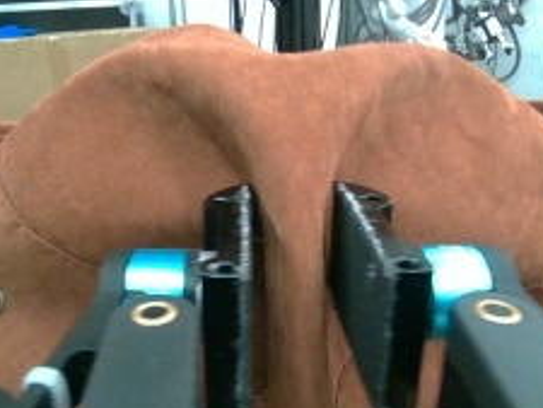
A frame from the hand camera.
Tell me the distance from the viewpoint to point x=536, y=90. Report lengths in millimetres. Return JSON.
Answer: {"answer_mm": 3017}
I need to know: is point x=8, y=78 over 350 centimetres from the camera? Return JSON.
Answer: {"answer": false}
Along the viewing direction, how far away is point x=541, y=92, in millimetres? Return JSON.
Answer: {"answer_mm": 3007}
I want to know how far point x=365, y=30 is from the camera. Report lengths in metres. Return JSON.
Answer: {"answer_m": 2.674}
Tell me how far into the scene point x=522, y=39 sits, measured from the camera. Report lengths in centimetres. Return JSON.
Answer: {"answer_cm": 302.3}
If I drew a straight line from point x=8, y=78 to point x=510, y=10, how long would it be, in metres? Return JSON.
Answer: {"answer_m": 2.480}
